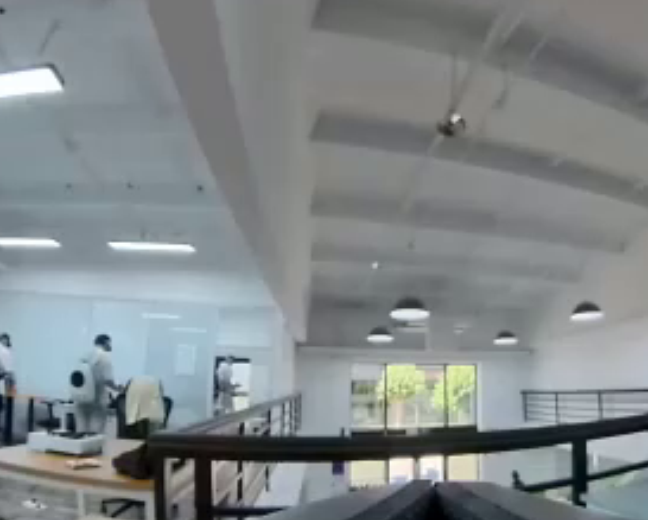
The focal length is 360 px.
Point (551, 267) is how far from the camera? Approximately 555.2 centimetres.
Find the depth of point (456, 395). Point (456, 395) sits about 565.4 centimetres away.
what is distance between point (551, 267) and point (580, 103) Around 369.8 centimetres.
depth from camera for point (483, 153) The camera is 368.3 centimetres from point (483, 153).
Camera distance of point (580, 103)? Approximately 271.8 centimetres.
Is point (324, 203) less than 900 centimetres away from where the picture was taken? Yes
